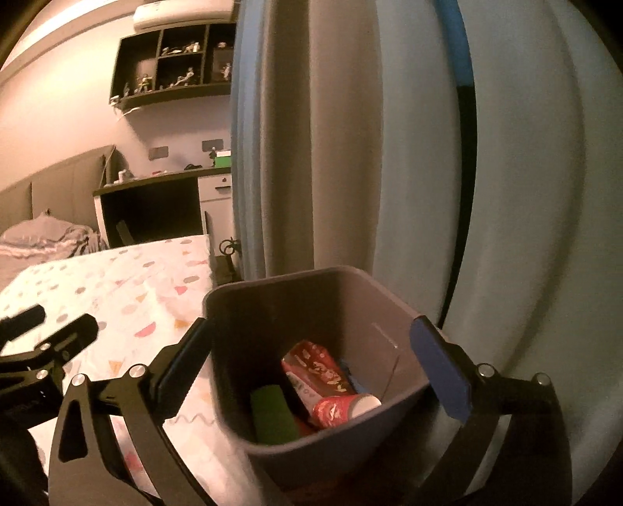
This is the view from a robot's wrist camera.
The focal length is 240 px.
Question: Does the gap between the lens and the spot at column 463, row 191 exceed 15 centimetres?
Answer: yes

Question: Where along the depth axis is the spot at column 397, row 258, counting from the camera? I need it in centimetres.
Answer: The spot at column 397, row 258 sits about 29.1 centimetres away.

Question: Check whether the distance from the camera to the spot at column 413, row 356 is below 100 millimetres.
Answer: no

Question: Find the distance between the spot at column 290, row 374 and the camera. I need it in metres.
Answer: Somewhere near 0.325 metres.

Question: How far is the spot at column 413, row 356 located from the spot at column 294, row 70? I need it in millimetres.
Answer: It's about 502 millimetres.

